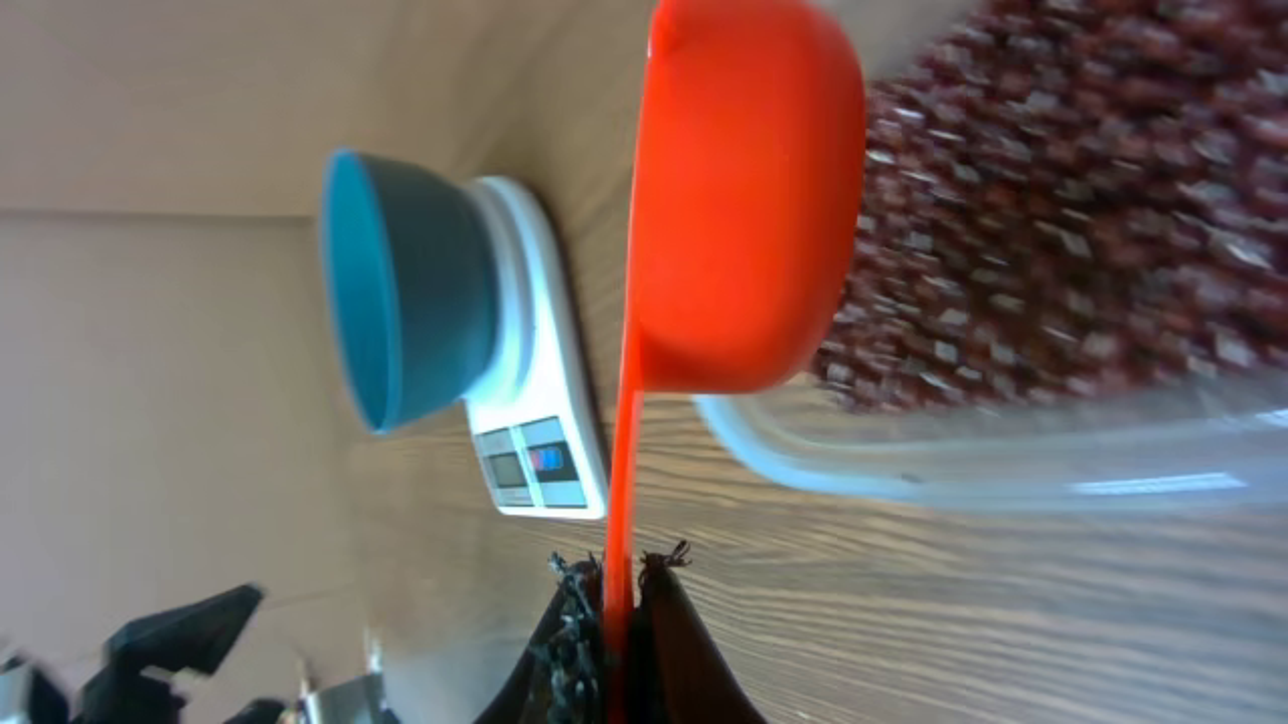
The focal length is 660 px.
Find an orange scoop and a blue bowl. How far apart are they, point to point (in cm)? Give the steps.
Orange scoop: at (749, 147), depth ~ 9.0 cm
Blue bowl: at (405, 234), depth ~ 32.3 cm
Offset in the image plane ~ 13.5 cm
Depth offset = 32.3 - 9.0 = 23.3 cm
Distance = sqrt(offset in the image plane**2 + depth offset**2) = sqrt(13.5**2 + 23.3**2) = 26.9 cm
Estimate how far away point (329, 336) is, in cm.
110.4
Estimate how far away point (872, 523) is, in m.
0.23
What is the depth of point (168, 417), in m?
0.96
